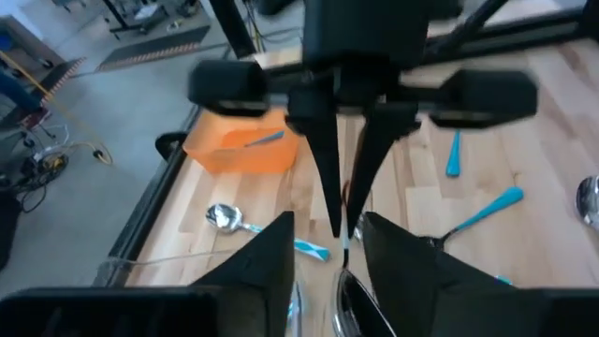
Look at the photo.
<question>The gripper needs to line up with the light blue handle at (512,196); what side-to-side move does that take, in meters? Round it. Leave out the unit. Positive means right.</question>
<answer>0.24</answer>
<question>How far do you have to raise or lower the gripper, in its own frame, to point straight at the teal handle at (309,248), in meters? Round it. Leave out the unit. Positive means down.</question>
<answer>0.17</answer>
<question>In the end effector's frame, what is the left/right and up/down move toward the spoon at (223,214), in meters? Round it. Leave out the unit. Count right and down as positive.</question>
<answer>(-0.13, 0.16)</answer>
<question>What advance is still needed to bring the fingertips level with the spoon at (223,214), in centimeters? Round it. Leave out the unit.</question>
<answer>31</answer>
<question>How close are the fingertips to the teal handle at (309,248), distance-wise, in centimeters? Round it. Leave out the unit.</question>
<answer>29</answer>
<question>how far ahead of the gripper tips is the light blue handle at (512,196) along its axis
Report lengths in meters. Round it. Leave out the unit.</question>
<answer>0.24</answer>
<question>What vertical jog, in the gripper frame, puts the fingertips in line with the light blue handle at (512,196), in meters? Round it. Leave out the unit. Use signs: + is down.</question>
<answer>0.10</answer>
